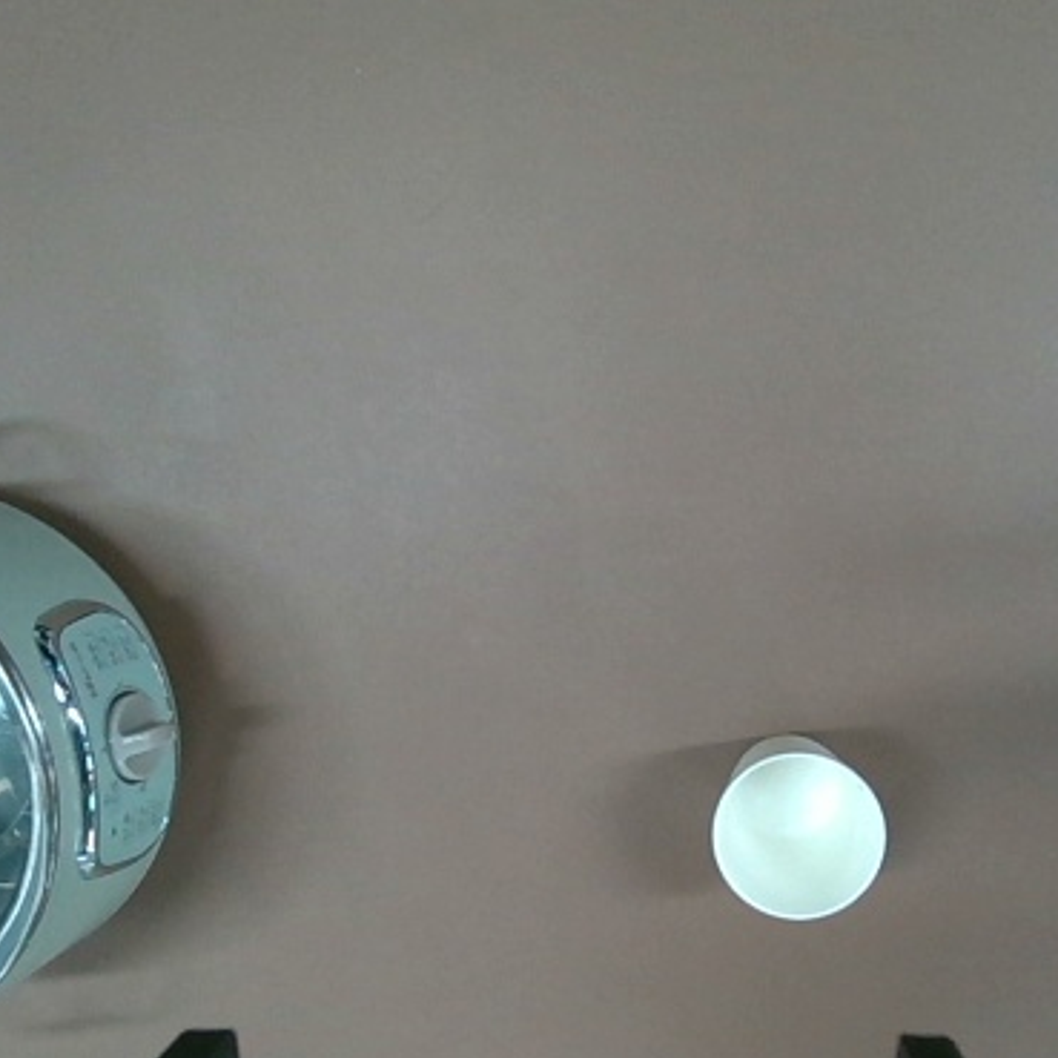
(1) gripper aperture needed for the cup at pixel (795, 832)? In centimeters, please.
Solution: approximately 7.6 cm
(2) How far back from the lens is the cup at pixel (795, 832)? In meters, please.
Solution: approximately 0.517 m
